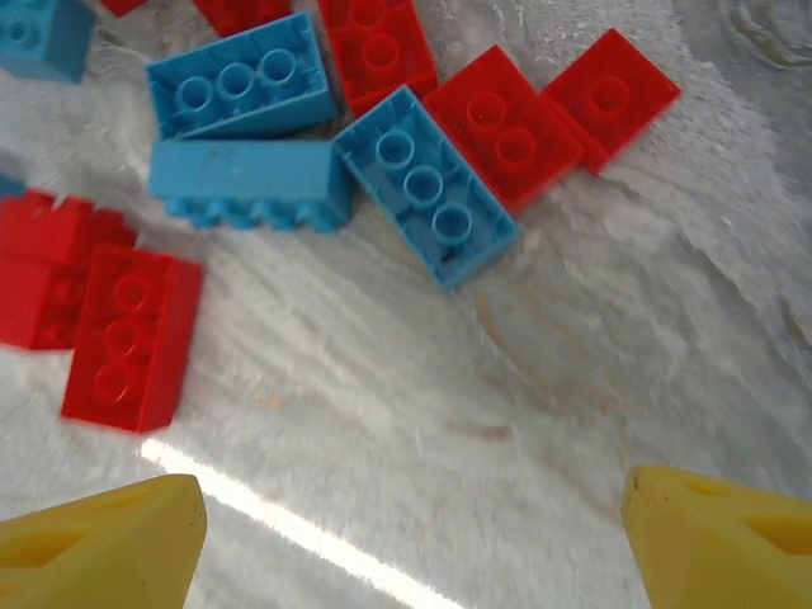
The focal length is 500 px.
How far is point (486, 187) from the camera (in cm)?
15.8
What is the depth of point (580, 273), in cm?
17.8
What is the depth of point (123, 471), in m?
0.192
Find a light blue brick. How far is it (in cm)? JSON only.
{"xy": [425, 184], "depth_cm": 16.8}
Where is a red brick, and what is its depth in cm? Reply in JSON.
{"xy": [508, 127], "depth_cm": 16.4}
